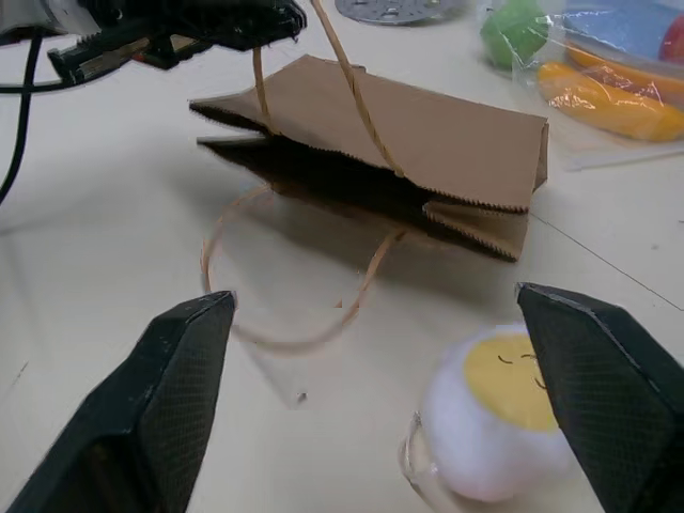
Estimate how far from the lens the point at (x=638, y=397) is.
Looks like 2.5 in.
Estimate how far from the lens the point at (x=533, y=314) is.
Looks like 3.8 in.
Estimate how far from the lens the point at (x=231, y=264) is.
Looks like 11.3 in.
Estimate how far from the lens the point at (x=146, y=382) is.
Looks like 2.4 in.
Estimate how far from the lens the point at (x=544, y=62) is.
Looks like 17.9 in.
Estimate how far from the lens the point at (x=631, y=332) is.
Looks like 2.7 in.
